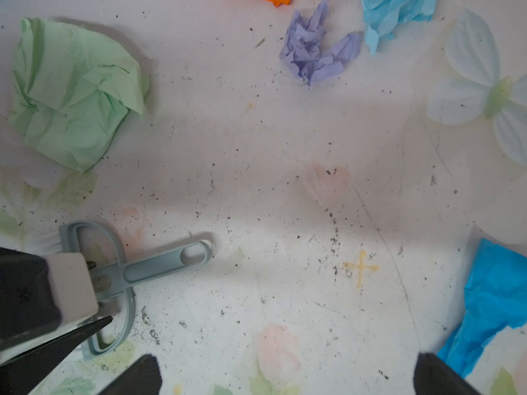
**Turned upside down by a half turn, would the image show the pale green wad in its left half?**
No.

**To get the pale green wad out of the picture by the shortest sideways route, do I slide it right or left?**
Left.

